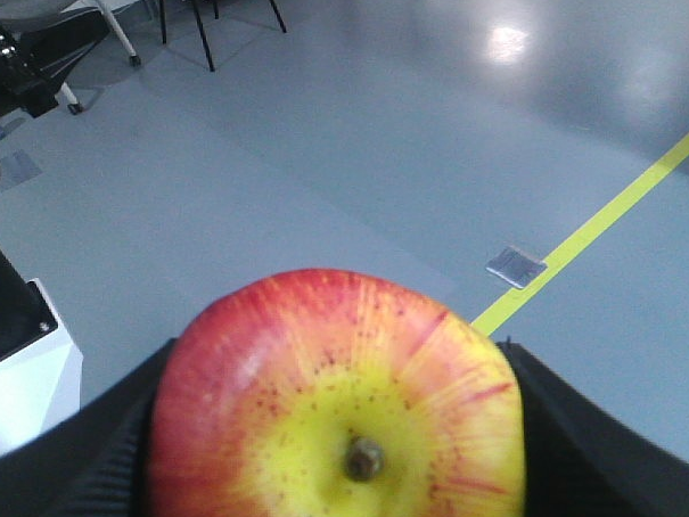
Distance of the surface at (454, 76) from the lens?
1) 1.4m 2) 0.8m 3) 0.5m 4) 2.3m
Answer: 4)
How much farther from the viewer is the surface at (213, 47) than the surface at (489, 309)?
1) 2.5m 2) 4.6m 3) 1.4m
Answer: 3)
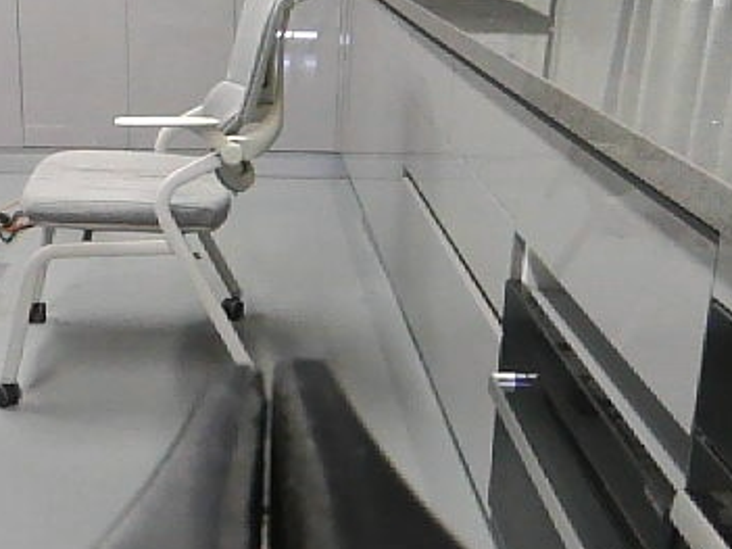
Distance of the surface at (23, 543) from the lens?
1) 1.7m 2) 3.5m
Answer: 1)
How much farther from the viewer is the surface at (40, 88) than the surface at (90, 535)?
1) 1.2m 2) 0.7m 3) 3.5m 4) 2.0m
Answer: 4)
